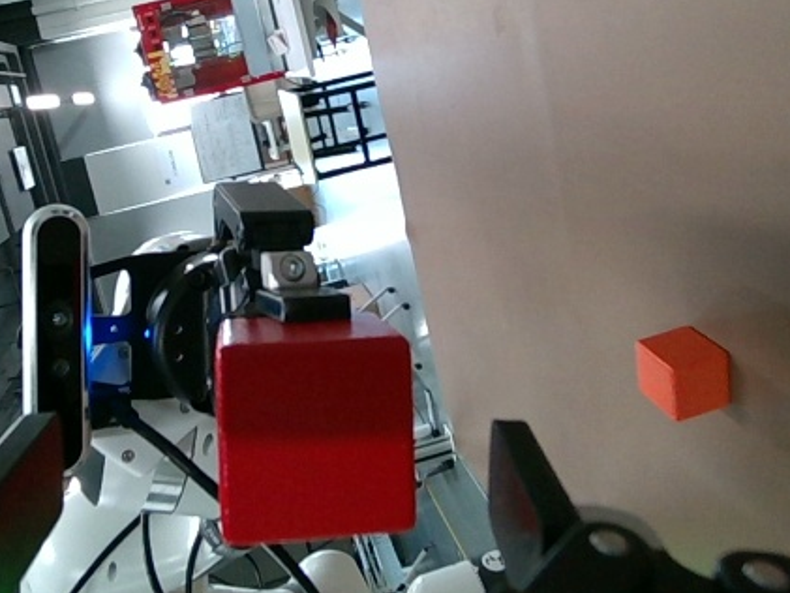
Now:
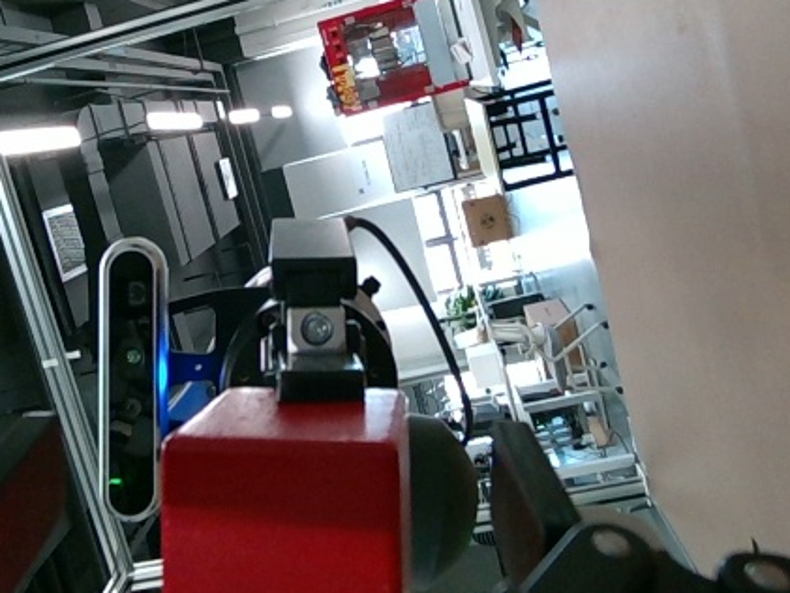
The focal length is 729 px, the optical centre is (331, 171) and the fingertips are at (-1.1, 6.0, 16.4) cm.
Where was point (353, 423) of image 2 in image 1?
[350, 333]
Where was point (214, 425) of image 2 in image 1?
[247, 338]
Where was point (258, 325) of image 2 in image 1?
[187, 283]
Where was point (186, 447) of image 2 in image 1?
[239, 353]
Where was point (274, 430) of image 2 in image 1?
[296, 339]
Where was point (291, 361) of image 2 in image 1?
[276, 294]
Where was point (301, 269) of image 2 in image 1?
[266, 220]
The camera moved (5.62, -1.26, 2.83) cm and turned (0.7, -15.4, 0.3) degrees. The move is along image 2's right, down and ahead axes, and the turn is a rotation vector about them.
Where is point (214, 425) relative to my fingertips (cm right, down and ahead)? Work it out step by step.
Match in image 1: (247, 338)
Lens distortion: small
Corrected for the turn = (247, 338) rotated by (-0.7, 15.4, -0.3) degrees = (445, 348)
Disparity in x = 445 − 214 = 231 px
Pixels from centre = 445 − 331 = 114 px
Depth = (focal length × move right − pixels from centre × move ahead) / disparity = (729 × 5.62 − 114 × 2.83) / 231 = (4096.98 − 322.62) / 231 = 3774.36 / 231 = 16.3 cm
Right of the camera = (x − centre x) × depth / focal length = (214 − 331) × 16.3 / 729 = -2.6 cm
Down from the camera = (y − centre y) × depth / focal length = (425 − 171) × 16.3 / 729 = 5.7 cm
From the fingertips = (right, down, depth) − fingertips = (-2.6, 5.7, 16.3) − (-1.1, 6.0, 16.4) = (-1.5, -0.3, -0.1) cm
Between the fingers? yes
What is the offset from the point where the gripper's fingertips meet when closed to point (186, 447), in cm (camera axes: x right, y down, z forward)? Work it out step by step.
Match in image 1: (239, 353)
Lens distortion: small
Corrected for the turn = (239, 353) rotated by (-0.7, 15.4, -0.3) degrees = (437, 363)
Disparity in x = 437 − 186 = 251 px
Pixels from centre = 437 − 331 = 106 px
Depth = (focal length × move right − pixels from centre × move ahead) / disparity = (729 × 5.62 − 106 × 2.83) / 251 = (4096.98 − 299.98) / 251 = 3797 / 251 = 15.1 cm
Right of the camera = (x − centre x) × depth / focal length = (186 − 331) × 15.1 / 729 = -3.0 cm
Down from the camera = (y − centre y) × depth / focal length = (447 − 171) × 15.1 / 729 = 5.7 cm
From the fingertips = (right, down, depth) − fingertips = (-3.0, 5.7, 15.1) − (-1.1, 6.0, 16.4) = (-1.9, -0.3, -1.3) cm
Between the fingers? yes
